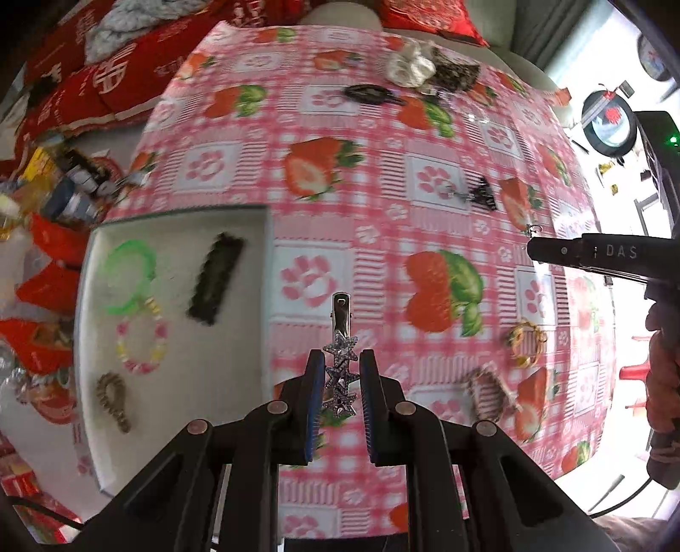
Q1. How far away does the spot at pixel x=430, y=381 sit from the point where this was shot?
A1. 0.215m.

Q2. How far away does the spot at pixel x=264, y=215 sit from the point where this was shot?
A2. 0.205m.

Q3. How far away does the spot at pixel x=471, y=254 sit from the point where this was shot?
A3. 0.245m.

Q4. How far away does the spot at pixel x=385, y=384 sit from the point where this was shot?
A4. 0.088m.

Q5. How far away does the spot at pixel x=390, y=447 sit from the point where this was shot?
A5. 0.063m.

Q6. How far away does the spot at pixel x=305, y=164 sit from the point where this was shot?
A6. 0.248m.

